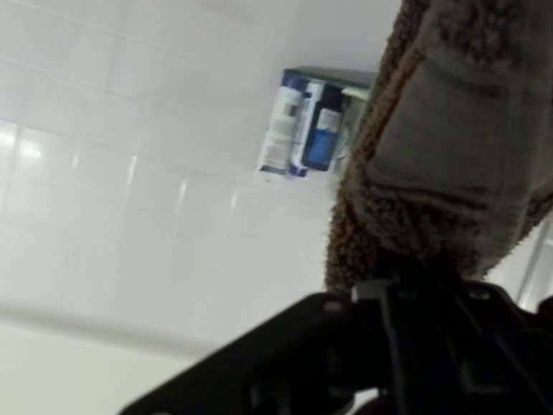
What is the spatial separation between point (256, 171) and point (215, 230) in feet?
0.49

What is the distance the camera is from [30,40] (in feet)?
3.22

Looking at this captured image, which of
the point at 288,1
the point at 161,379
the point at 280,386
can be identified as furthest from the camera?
the point at 161,379

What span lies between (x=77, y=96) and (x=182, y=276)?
0.41 metres

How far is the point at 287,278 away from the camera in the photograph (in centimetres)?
114.1

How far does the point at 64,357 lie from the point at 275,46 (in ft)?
2.61

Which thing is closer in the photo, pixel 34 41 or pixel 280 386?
pixel 280 386

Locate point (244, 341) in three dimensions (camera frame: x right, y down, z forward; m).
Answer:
(-0.006, 0.027, 0.108)

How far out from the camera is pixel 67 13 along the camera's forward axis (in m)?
0.97

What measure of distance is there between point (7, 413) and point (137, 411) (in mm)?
1295

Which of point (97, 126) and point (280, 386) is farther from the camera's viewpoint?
point (97, 126)

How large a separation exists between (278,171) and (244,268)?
22.2 cm

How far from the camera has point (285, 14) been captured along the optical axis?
98.3 cm

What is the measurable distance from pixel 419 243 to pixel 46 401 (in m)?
1.25

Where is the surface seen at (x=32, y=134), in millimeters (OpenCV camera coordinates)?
(-454, -136, 1029)

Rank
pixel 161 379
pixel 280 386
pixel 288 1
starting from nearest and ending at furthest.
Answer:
pixel 280 386, pixel 288 1, pixel 161 379

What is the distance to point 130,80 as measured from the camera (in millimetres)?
1005

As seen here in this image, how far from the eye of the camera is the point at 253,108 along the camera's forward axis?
3.377 ft

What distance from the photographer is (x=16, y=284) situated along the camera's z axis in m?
1.13

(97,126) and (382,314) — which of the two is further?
(97,126)

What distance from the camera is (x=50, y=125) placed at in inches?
40.42

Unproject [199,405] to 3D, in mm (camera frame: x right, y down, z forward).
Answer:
(-13, 33, 90)

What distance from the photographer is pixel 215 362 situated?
0.334 ft
